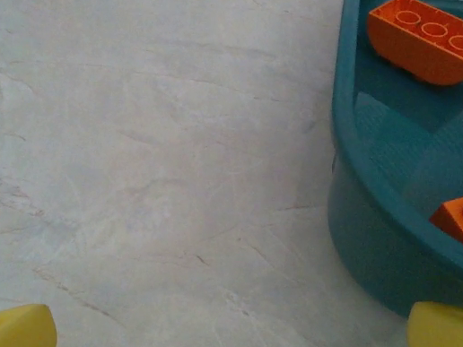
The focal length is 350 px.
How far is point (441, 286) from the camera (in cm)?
8.9
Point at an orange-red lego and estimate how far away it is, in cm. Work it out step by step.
Location: (424, 40)
Opposite edges: (417, 77), (445, 13)
Apparent size = sqrt((445 - 417)**2 + (77 - 13)**2) = 70 px
Physical size ~ 3.4 cm
Distance from the camera = focal length * physical size / apparent size = 350 * 3.4 / 70 = 17.0 cm
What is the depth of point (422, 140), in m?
0.168
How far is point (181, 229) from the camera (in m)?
0.150
